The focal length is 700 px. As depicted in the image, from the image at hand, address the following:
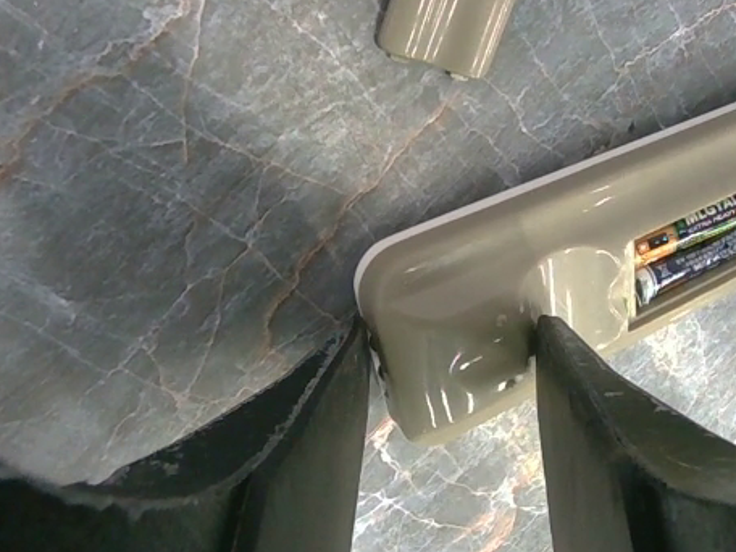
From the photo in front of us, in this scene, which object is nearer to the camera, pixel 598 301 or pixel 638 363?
pixel 598 301

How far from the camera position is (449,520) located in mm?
191

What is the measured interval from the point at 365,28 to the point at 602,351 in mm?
88

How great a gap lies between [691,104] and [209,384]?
0.431ft

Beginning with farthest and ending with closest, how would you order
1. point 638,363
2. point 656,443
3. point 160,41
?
1. point 638,363
2. point 160,41
3. point 656,443

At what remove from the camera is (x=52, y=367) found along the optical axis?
0.432 ft

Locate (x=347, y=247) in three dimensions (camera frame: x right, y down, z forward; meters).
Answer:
(-0.004, -0.006, 0.145)

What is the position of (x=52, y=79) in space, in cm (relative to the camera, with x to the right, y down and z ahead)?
(-4.8, -3.0, 11.3)

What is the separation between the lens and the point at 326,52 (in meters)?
0.13

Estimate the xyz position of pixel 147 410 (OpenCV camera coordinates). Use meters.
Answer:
(-0.042, 0.026, 0.143)

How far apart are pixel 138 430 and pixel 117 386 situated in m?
0.01

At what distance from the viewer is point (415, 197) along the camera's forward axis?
0.479 feet

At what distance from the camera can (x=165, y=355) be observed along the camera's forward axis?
0.457ft

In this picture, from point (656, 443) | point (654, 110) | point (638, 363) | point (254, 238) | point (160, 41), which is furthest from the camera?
point (638, 363)

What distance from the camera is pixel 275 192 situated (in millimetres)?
134

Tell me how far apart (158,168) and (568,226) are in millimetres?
79

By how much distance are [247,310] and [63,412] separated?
3.7 cm

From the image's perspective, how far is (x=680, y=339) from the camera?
201 millimetres

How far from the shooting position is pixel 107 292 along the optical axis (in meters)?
0.13

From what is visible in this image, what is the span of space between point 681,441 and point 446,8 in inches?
3.43

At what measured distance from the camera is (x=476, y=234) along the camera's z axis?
0.14 meters

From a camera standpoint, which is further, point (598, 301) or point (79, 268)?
point (598, 301)

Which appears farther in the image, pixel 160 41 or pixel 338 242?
pixel 338 242
